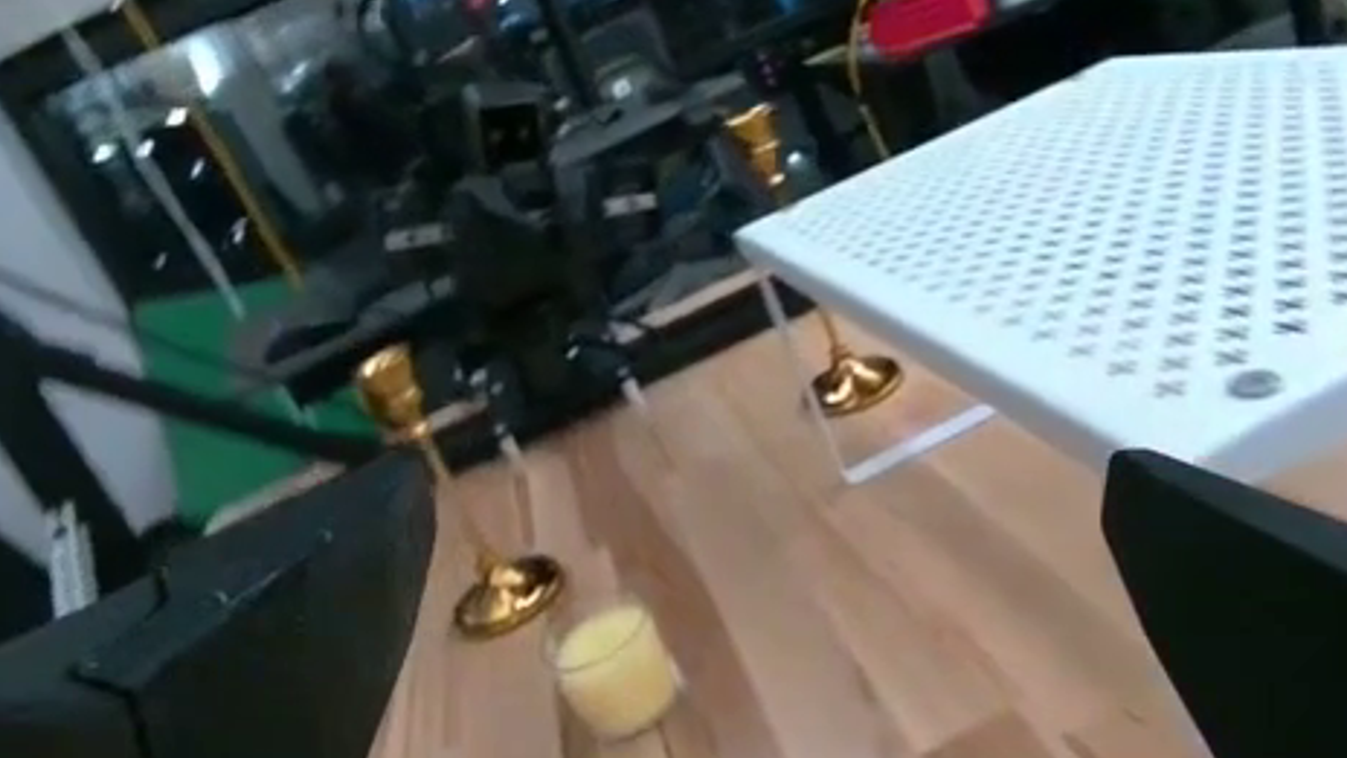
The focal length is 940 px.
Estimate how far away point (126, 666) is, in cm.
5.9
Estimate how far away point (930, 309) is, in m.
0.291
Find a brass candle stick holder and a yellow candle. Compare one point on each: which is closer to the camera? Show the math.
Brass candle stick holder: at (860, 379), depth ~ 61.7 cm
Yellow candle: at (613, 666), depth ~ 39.1 cm
Comparison: 39.1 < 61.7
Closer to the camera: yellow candle
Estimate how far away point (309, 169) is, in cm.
343.2
